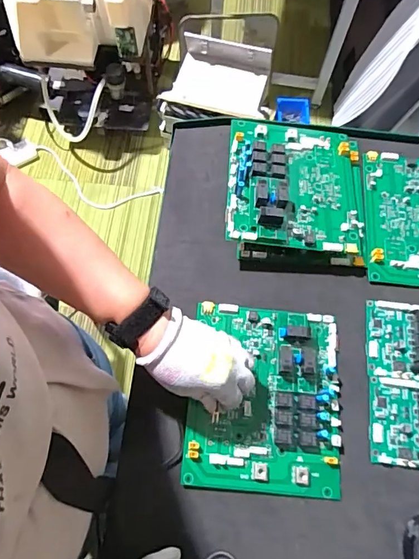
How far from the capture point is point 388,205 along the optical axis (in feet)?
1.923

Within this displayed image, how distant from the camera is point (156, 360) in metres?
0.403

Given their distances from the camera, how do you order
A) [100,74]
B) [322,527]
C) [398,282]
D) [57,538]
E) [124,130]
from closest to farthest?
[57,538], [322,527], [398,282], [100,74], [124,130]

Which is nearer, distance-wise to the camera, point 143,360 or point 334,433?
point 143,360

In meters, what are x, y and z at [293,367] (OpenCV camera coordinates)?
(0.098, 0.101, 0.499)

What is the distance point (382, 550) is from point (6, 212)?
0.501 meters

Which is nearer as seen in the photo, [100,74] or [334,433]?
[334,433]

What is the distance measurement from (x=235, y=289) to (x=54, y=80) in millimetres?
1366

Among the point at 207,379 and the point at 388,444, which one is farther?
the point at 388,444

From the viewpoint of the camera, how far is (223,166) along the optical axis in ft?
1.941

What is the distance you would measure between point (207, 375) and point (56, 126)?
1446 millimetres

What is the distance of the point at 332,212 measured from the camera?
0.552 metres

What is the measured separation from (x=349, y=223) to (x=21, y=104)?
1.536 m

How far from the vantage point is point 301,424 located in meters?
0.478

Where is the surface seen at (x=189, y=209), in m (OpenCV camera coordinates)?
(-0.027, -0.097, 0.575)

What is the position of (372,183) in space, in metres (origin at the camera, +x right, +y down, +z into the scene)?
(0.231, -0.137, 0.594)

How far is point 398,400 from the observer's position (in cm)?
50.1

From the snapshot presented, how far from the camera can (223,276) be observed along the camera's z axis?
548 millimetres

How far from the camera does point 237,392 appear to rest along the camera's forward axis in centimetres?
42.8

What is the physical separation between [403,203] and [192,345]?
37.4cm

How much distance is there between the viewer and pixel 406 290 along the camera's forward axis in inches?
21.43

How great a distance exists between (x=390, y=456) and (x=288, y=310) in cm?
19.3

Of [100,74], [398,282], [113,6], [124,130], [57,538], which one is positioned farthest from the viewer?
[124,130]
